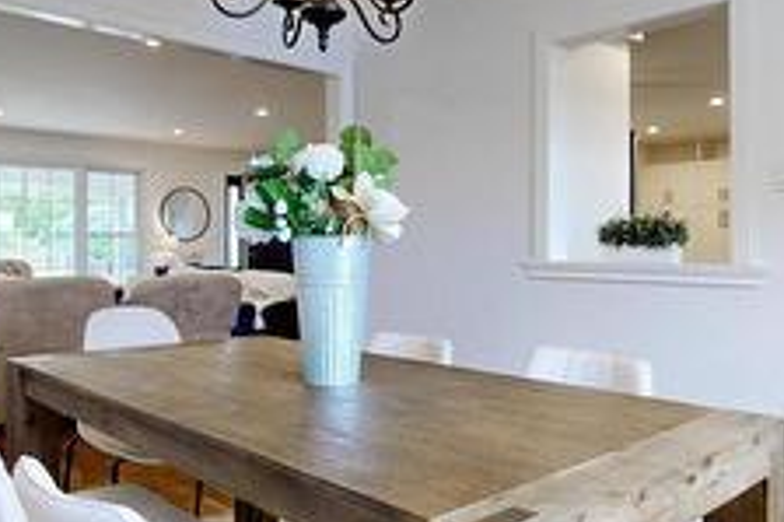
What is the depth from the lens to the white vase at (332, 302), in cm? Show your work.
Opposite edges: (332, 235), (332, 389)
Real size across the line of sight ≈ 37.0 cm
Size in pixels = 389 - 235 = 154 px
Focal length ≈ 730 px
Distance from the camera = focal length * real size / size in pixels = 730 * 37.0 / 154 = 175.4 cm
